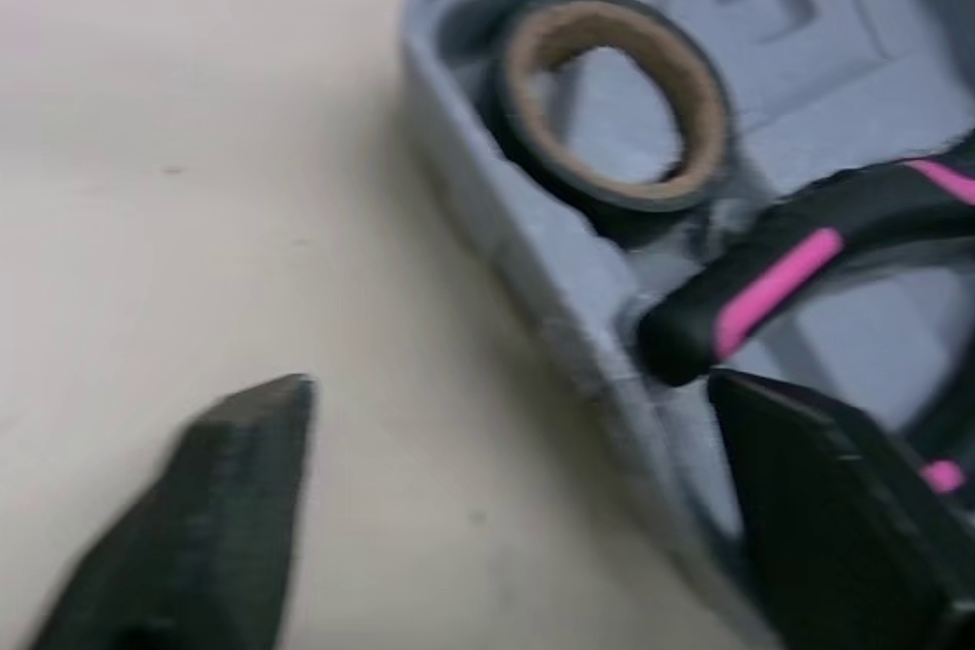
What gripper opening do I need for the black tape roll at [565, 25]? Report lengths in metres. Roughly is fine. 0.04
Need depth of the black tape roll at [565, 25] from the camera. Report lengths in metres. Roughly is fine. 0.11
